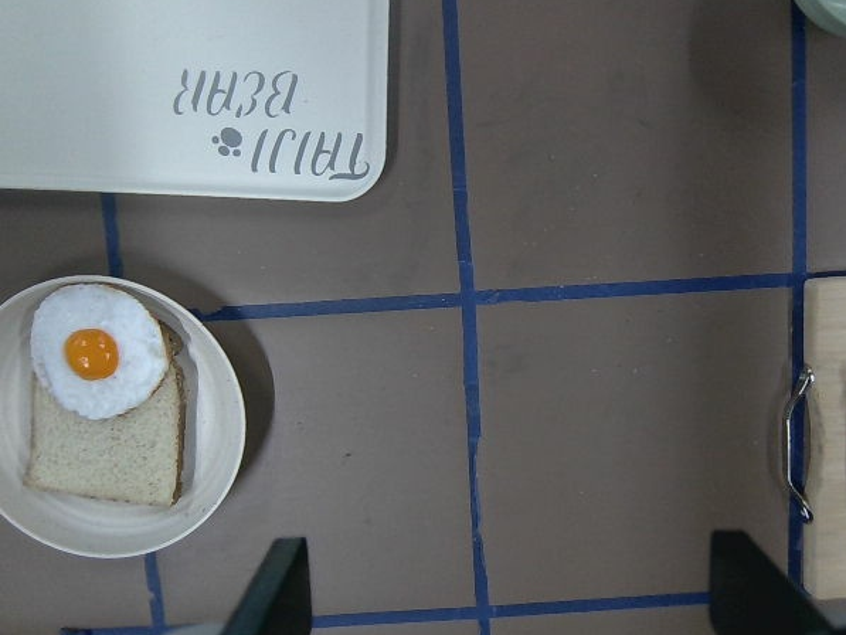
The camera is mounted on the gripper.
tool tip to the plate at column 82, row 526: 429 mm
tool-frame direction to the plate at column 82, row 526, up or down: down
